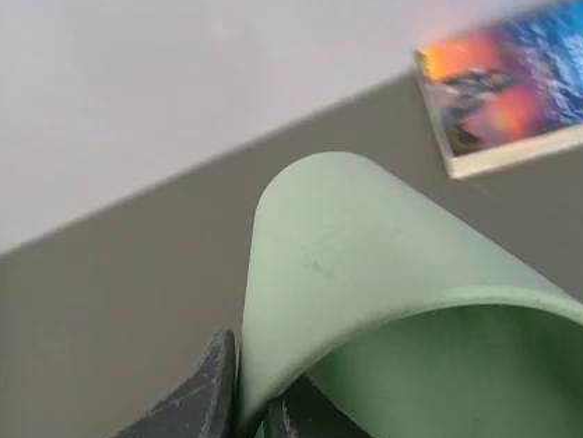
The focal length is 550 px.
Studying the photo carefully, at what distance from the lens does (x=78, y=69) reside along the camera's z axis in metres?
0.496

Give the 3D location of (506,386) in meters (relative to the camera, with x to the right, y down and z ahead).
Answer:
(0.058, 0.045, 0.145)

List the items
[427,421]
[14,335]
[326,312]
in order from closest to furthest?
1. [326,312]
2. [427,421]
3. [14,335]

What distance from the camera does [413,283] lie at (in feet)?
0.328

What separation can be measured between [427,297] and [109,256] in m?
0.597

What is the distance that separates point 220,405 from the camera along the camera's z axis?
0.090 m

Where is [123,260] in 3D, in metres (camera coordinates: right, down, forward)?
(-0.197, 0.049, 0.633)

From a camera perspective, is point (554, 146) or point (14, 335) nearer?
point (554, 146)

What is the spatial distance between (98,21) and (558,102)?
41.2 cm

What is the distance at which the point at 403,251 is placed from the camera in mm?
115

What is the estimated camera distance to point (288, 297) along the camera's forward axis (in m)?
0.117

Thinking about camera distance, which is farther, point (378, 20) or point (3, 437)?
point (3, 437)

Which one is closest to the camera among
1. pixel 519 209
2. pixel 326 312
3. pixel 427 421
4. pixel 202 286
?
pixel 326 312

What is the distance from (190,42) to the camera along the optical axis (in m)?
0.506

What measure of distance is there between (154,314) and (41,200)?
0.197 metres

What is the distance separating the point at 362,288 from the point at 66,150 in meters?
0.545

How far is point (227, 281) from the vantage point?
22.91 inches

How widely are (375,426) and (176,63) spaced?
17.28 inches

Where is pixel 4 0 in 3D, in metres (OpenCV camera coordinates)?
(-0.220, -0.167, 0.423)

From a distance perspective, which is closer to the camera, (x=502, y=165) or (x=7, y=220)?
(x=502, y=165)

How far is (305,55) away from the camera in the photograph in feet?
1.829

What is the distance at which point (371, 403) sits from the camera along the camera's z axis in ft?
0.535

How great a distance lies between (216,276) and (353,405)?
43.7 centimetres
